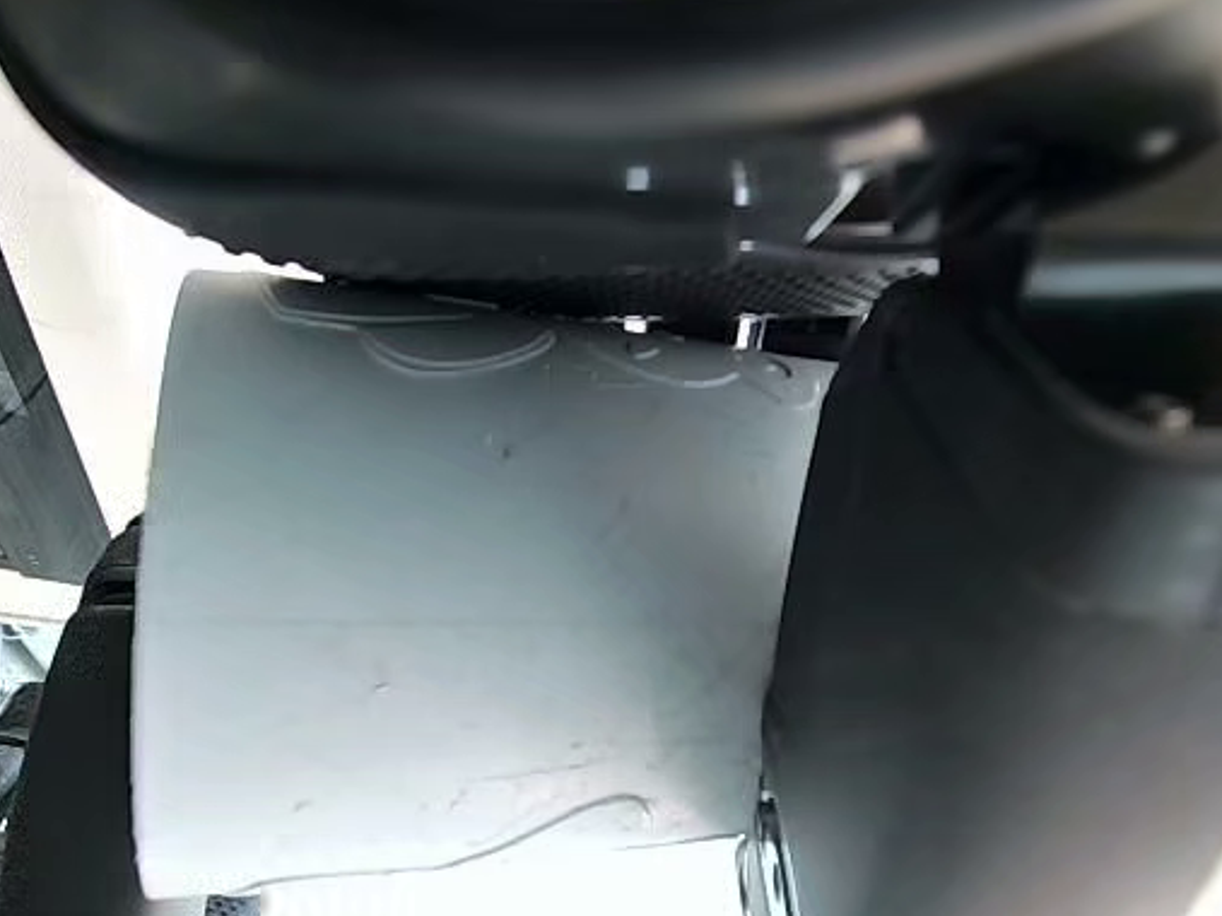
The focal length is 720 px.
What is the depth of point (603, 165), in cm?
4.8
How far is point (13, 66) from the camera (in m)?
0.052
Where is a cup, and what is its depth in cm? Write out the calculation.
Position in the image: (447, 611)
Edges: (139, 576), (769, 665)
Size in pixels = √((769 - 139)² + (665 - 576)²) = 636 px
Actual size ≈ 5.2 cm
Depth = focal length × actual size / size in pixels = 720 × 5.2 / 636 = 5.9 cm
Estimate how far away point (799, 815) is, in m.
0.062
